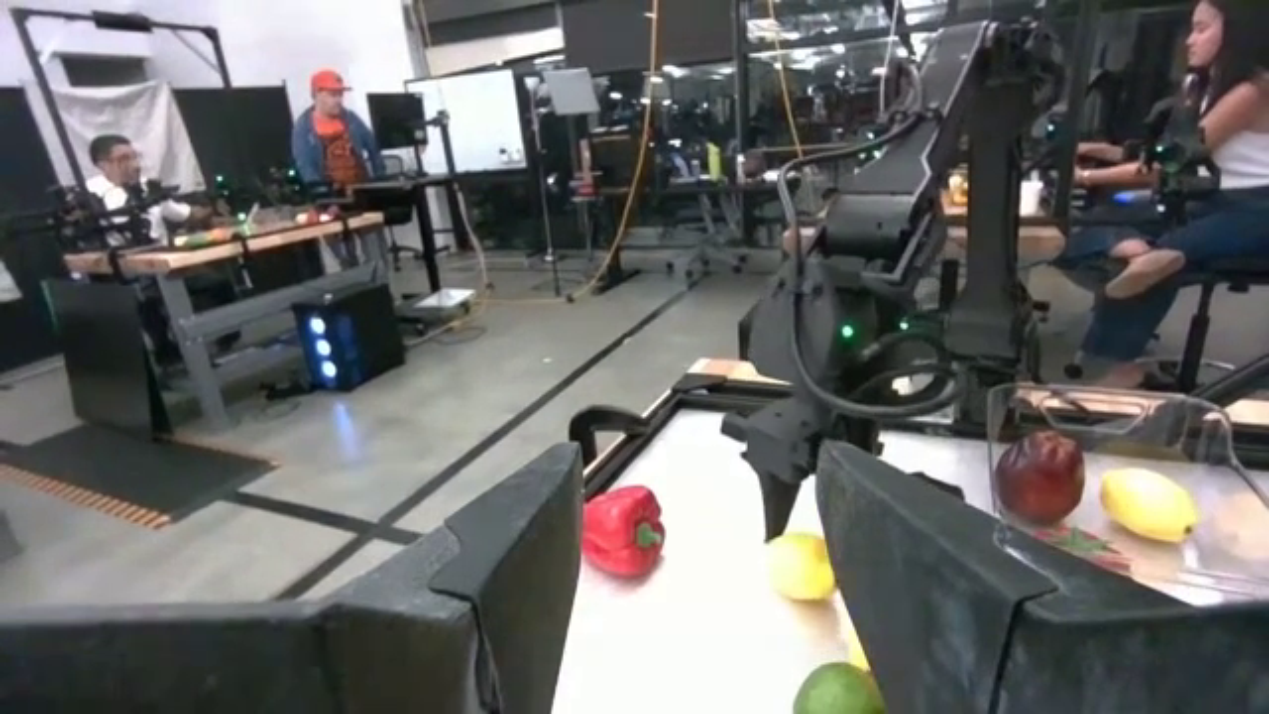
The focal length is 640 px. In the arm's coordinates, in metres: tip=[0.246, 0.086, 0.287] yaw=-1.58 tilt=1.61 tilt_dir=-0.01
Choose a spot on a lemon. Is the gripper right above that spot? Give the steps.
Lemon: at (802, 566)
Spot straight below the gripper: below the picture
Gap right in the picture ≈ 0.095 m
Gap up in the picture ≈ 0.322 m
Picture right, in the arm's axes = (cos(yaw), sin(yaw)) = (cos(-1.58), sin(-1.58)) = (-0.009, -1.000)
Picture up, in the arm's axes = (-sin(yaw), cos(yaw)) = (1.000, -0.009)
Move = gap right × picture right + gap up × picture up = 0.095 × (-0.009, -1.000) + 0.322 × (1.000, -0.009) = (0.321, -0.098) m
New position = tip + move = (0.246, 0.086) + (0.321, -0.098) = (0.567, -0.012) m
Distance to move = √(0.321² + (-0.098)²) = 0.336 m
Lined up (within 0.02 m)? 0.336 ≥ 0.02, so no
